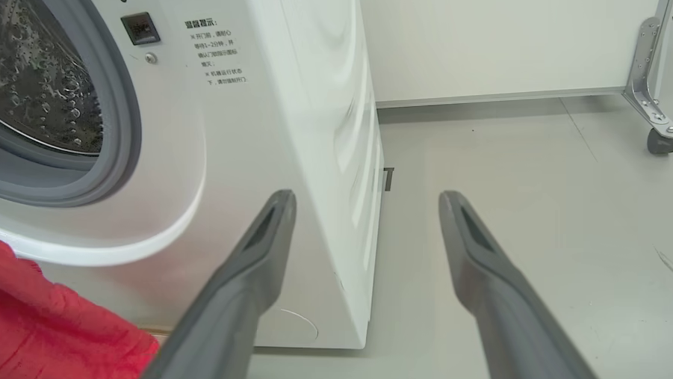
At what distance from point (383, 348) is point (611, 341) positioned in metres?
0.310

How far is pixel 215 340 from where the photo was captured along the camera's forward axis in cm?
6.7

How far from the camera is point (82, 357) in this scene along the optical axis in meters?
0.320

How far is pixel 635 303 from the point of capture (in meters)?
0.505

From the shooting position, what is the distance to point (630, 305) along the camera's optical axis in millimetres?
505

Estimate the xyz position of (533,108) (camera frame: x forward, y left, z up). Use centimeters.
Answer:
(93.2, -50.5, 21.0)

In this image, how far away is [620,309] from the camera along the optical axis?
0.503 meters

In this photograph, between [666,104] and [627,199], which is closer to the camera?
[627,199]

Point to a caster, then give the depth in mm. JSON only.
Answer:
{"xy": [657, 140], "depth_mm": 706}

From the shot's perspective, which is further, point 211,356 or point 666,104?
point 666,104

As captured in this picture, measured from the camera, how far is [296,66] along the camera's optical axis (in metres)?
0.303

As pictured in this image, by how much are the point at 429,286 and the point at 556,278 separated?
0.199 m

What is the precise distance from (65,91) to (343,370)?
632 mm

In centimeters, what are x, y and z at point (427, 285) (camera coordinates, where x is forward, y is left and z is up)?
(60.1, -14.8, -15.7)

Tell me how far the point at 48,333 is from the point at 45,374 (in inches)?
1.32

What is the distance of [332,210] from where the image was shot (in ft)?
1.276

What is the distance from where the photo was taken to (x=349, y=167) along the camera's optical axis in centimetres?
48.4

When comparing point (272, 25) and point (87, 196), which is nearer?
point (272, 25)
